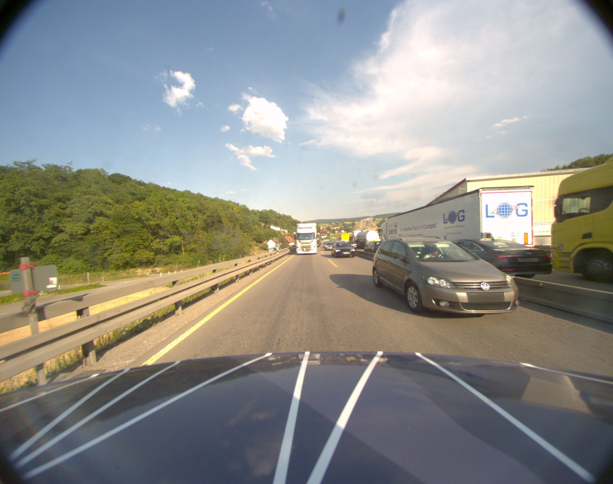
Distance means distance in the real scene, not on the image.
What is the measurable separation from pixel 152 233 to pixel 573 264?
283 ft

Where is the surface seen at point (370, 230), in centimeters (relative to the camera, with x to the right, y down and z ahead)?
(1090, -248, 3752)

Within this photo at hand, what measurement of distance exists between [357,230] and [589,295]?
41330 mm

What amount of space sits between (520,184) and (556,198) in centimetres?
2684

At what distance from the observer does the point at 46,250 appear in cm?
6050

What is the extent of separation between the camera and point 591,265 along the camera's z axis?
6746mm

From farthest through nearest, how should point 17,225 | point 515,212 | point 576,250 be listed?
point 17,225 → point 515,212 → point 576,250

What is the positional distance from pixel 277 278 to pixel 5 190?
8549 centimetres

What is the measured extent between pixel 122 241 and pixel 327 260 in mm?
70761

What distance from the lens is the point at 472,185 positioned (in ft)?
88.2

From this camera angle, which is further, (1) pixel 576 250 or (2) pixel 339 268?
(2) pixel 339 268

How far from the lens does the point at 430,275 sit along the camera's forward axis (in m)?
4.48

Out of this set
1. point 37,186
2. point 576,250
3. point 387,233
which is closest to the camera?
point 576,250

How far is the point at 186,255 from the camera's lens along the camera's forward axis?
2993 inches

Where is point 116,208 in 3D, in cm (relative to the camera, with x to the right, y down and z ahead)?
(-5548, -1051, 6254)

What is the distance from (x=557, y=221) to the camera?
7.52 meters

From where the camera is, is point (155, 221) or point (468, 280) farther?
point (155, 221)

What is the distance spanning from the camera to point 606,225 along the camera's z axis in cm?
632

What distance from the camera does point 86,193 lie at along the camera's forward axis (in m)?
61.3

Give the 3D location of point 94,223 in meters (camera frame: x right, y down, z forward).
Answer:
(-56.31, -5.58, 56.92)

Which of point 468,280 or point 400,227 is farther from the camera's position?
point 400,227

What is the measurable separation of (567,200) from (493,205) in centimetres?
352

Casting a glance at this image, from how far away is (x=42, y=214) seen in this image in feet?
186
